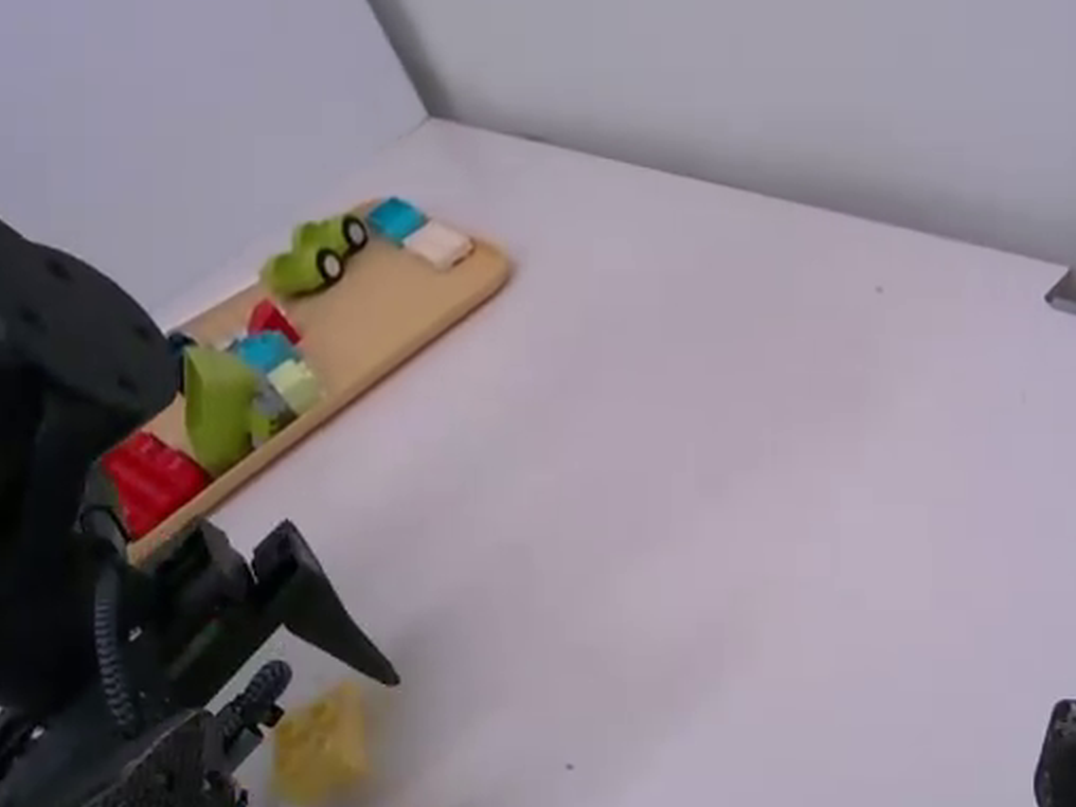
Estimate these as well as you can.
The block at (323, 746) is roughly 0.040 meters across.
